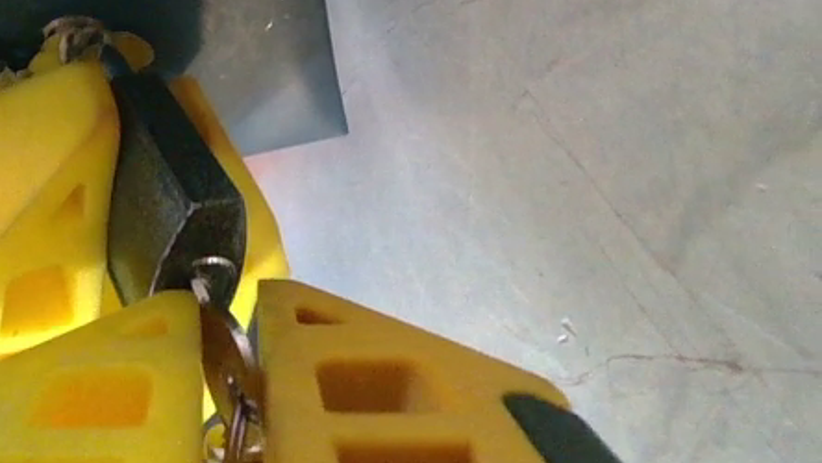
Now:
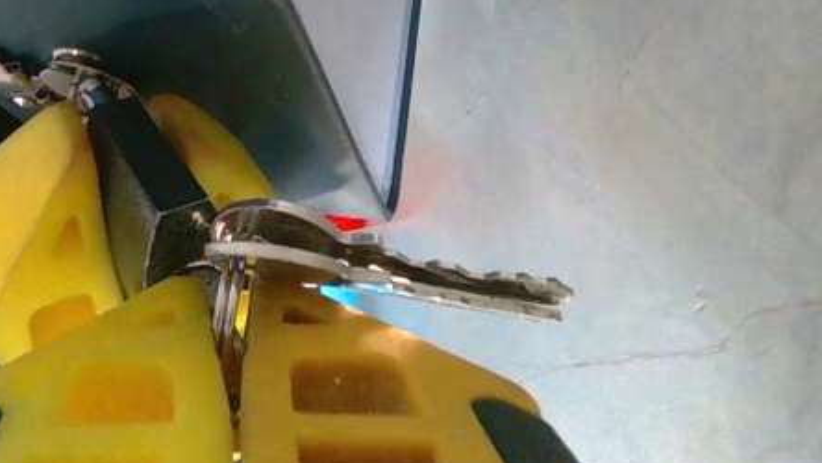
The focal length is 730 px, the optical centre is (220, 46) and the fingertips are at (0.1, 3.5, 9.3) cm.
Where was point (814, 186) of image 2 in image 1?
[716, 248]
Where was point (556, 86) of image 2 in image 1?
[441, 90]
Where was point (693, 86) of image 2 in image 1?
[600, 121]
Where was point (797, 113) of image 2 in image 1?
[713, 172]
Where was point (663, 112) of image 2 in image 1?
[560, 141]
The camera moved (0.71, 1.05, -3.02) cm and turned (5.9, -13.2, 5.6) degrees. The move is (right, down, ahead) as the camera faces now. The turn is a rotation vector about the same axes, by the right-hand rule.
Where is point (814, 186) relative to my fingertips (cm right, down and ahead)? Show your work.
In image 1: (716, 248)
Lens distortion: small
With the camera's turn undone = (716, 248) rotated by (-5.9, 13.2, -5.6) degrees = (1069, 316)
Shift in x = 1069 − 814 = 255 px
Pixels from centre = 1069 − 220 = 849 px
Depth = (focal length × move right − pixels from centre × move ahead) ÷ shift = (730 × 0.71 − 849 × (-3.02)) ÷ 255 = (518.3 − (-2563.98)) ÷ 255 = 3082.28 ÷ 255 = 12.1 cm
Right of the camera ≈ 10.0 cm
Down from the camera ≈ 2.4 cm
From the fingertips = (right, down, depth) − fingertips = (10.0, 2.4, 12.1) − (0.1, 3.5, 9.3) = (9.9, -1.1, 2.8) cm
Between the fingers? no
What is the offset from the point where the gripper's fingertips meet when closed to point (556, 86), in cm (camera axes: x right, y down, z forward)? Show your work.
In image 1: (441, 90)
Lens distortion: small
With the camera's turn undone = (441, 90) rotated by (-5.9, 13.2, -5.6) degrees = (654, 142)
Shift in x = 654 − 556 = 98 px
Pixels from centre = 654 − 220 = 434 px
Depth = (focal length × move right − pixels from centre × move ahead) ÷ shift = (730 × 0.71 − 434 × (-3.02)) ÷ 98 = (518.3 − (-1310.68)) ÷ 98 = 1828.98 ÷ 98 = 18.7 cm
Right of the camera = (x − centre x) × depth ÷ focal length = (556 − 220) × 18.7 ÷ 730 = 8.6 cm
Down from the camera = (y − centre y) × depth ÷ focal length = (86 − 46) × 18.7 ÷ 730 = 1.0 cm
From the fingertips = (right, down, depth) − fingertips = (8.6, 1.0, 18.7) − (0.1, 3.5, 9.3) = (8.5, -2.5, 9.4) cm
Between the fingers? no
